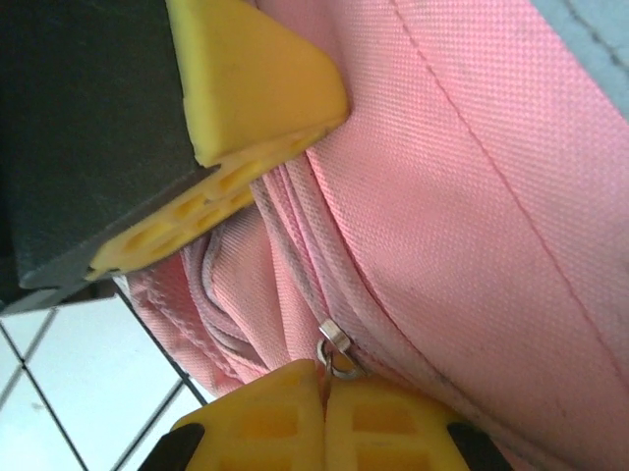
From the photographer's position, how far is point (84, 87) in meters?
0.06

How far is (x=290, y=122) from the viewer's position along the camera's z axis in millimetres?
70

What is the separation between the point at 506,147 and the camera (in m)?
0.06

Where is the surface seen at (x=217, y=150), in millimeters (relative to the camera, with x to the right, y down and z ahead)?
(-15, -14, 62)

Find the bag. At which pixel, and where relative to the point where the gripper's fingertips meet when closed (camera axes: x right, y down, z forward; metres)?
(462, 177), offset (0.021, -0.044, -0.032)

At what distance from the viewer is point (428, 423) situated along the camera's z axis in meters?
0.06

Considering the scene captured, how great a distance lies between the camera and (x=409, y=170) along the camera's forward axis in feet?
0.22

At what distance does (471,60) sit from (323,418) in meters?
0.06

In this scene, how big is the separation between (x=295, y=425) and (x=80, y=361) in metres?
0.22

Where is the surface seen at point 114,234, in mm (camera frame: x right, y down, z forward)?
(-34, -1, 65)

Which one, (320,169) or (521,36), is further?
(320,169)

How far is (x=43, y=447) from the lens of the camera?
0.814ft

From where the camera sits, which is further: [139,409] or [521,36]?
[139,409]

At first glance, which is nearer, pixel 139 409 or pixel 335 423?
pixel 335 423

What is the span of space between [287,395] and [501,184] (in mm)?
52

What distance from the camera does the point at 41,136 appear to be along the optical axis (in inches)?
2.46

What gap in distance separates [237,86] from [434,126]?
33 mm

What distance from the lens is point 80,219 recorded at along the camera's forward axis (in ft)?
0.20
